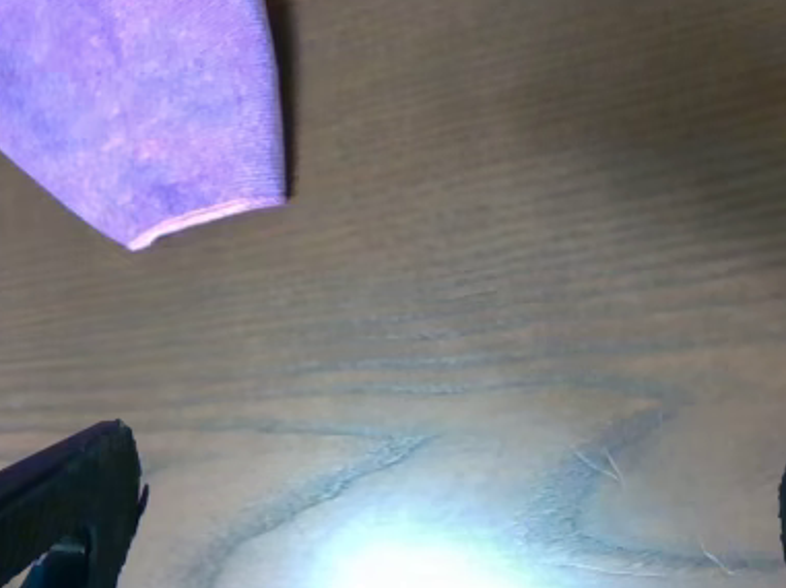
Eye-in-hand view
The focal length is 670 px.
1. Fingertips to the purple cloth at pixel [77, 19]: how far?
About 28.6 centimeters
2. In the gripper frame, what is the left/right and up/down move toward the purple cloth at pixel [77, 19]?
16.6 centimeters left, 4.0 centimeters up
